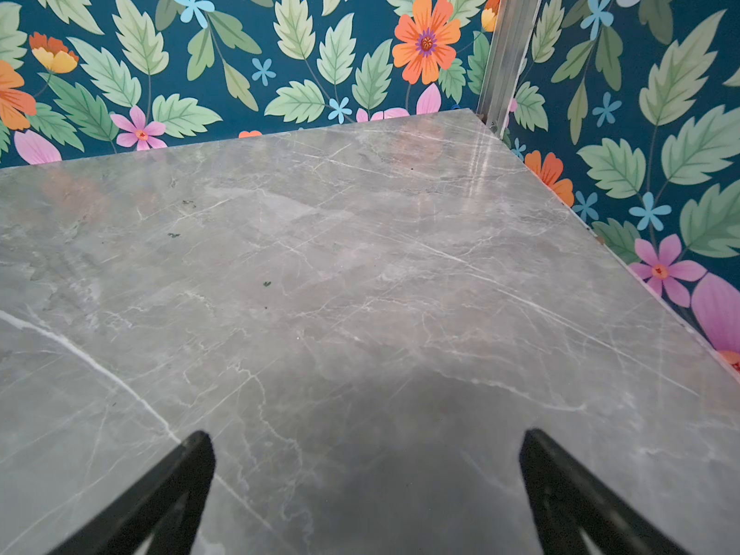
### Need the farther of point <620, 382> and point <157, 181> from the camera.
point <157, 181>

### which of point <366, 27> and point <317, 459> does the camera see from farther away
point <366, 27>

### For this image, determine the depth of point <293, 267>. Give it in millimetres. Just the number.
249

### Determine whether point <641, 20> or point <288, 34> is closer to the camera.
point <641, 20>

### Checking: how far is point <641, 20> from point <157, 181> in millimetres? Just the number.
476

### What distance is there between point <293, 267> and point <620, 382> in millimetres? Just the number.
227

